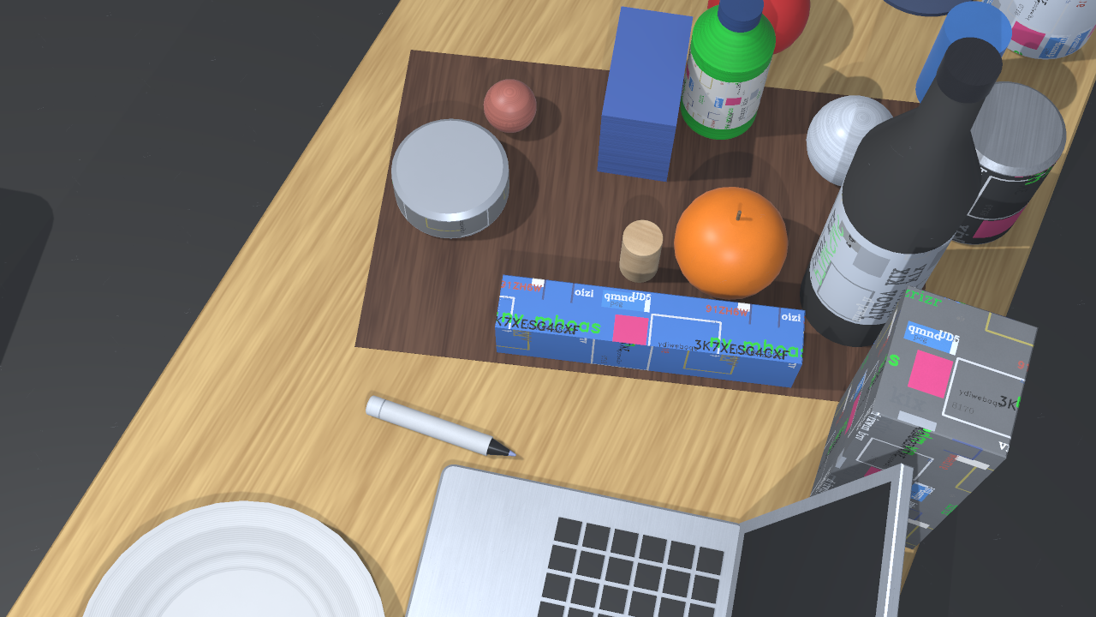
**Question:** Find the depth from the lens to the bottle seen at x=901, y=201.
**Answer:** roughly 80.2 cm

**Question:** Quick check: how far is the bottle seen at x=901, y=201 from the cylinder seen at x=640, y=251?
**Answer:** roughly 21.2 cm

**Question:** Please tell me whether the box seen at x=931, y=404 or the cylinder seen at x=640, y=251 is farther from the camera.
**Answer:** the cylinder

